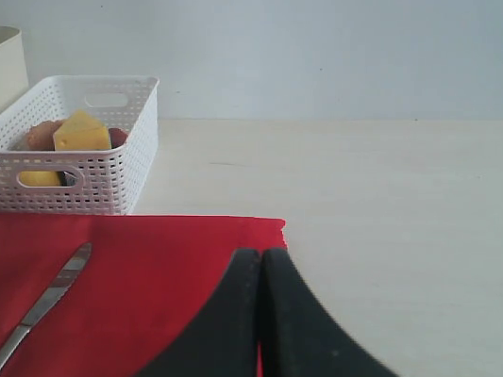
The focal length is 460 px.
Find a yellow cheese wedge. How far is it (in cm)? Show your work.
Pixel: (82, 131)
Edges: (56, 131), (106, 129)
Size in the image = sqrt((106 - 56)^2 + (131 - 129)^2) = 50 px
True size ≈ 4.9 cm
Distance = focal length * true size / size in the image = 460 * 4.9 / 50 = 45.1 cm
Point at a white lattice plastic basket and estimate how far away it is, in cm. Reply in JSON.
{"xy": [111, 175], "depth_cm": 43.9}
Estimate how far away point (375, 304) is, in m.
0.38
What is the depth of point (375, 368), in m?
0.07
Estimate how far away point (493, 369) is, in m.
0.33
